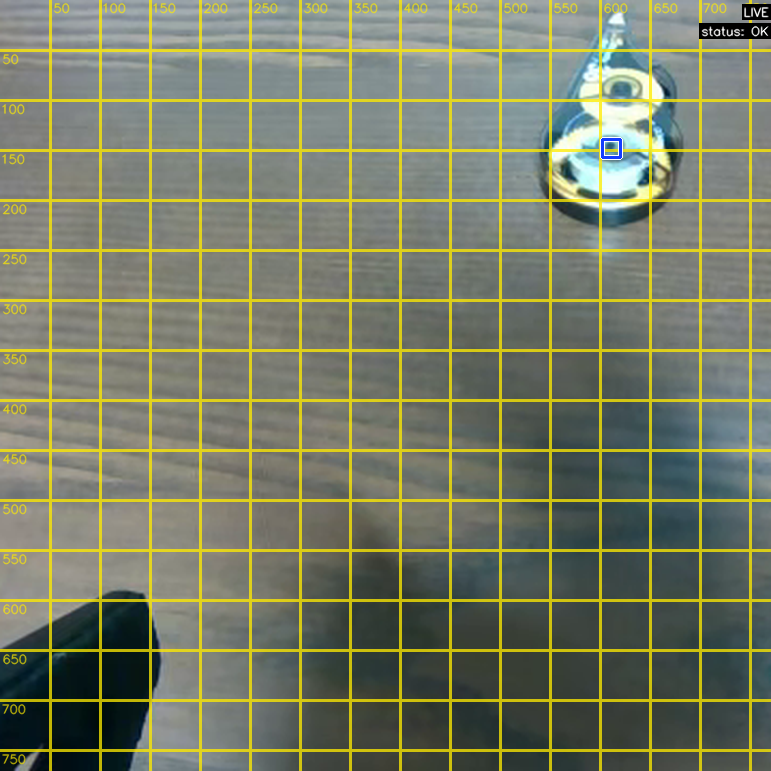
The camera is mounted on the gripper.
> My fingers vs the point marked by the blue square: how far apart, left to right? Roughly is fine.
It comes to 0.05 m to the right.
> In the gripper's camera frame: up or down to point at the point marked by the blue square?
Up, in its own frame.
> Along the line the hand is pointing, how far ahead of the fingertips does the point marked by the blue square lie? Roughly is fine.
Roughly 0.17 m ahead of the tips.
